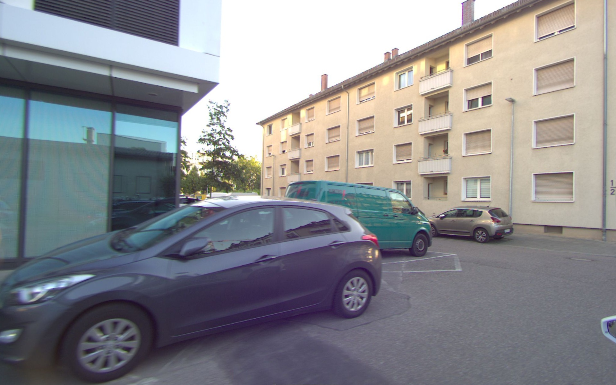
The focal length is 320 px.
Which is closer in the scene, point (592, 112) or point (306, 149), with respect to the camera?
point (592, 112)

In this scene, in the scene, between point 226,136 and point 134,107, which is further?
point 226,136

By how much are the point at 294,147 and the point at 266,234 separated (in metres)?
34.9

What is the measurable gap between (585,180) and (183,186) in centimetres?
3063

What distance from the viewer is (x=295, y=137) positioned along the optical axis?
125 feet

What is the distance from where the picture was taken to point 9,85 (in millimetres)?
5791

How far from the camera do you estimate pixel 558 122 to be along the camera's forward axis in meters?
16.3

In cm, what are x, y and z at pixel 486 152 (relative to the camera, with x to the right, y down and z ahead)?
(1072, -248, 1922)

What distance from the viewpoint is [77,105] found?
6241 mm

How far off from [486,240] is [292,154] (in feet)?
81.3

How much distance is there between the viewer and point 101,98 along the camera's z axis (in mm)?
6339

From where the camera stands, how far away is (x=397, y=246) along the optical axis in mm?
8881

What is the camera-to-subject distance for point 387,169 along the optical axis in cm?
2515

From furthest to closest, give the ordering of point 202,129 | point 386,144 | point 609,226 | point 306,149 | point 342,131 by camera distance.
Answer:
1. point 306,149
2. point 342,131
3. point 386,144
4. point 202,129
5. point 609,226

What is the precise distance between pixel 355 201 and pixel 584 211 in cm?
1388

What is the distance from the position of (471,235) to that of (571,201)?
5.44 meters

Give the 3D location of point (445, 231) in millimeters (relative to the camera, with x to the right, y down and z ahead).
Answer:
(6860, 1765, 16041)

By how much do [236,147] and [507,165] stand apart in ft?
55.2

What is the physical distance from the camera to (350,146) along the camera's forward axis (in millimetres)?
28888

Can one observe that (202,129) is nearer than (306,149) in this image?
Yes

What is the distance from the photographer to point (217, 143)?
2183cm

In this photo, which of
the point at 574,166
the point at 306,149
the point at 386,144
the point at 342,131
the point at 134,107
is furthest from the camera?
the point at 306,149

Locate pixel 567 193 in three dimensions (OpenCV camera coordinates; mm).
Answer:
(12942, -48, 15910)
